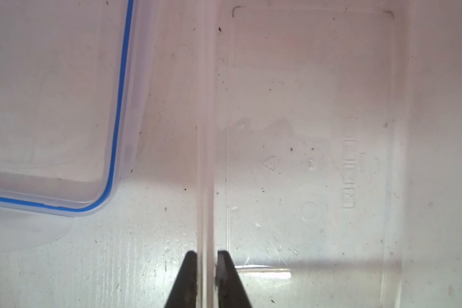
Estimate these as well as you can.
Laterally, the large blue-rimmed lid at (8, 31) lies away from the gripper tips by 12.4 centimeters to the left.
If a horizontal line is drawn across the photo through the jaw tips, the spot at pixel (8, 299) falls below it.
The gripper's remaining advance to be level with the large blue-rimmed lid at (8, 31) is 9.1 centimeters.
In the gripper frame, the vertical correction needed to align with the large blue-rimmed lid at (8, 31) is 8.2 centimeters up.
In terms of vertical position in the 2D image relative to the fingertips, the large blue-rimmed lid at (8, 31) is further up.
